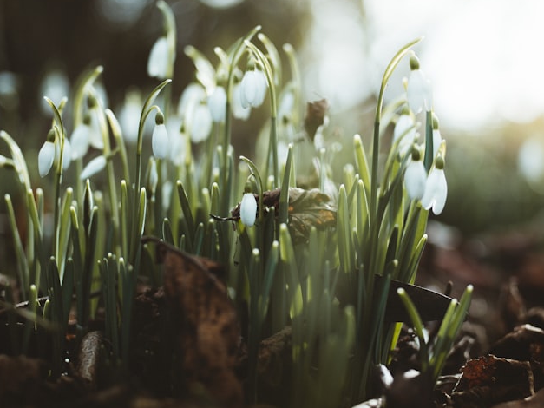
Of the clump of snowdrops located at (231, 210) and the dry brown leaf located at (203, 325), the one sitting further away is the clump of snowdrops.
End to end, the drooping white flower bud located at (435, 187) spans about 0.02 meters.
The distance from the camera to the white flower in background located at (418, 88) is 0.33 meters.
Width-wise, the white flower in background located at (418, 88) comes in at 0.01 meters.
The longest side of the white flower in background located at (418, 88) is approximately 0.02 meters.
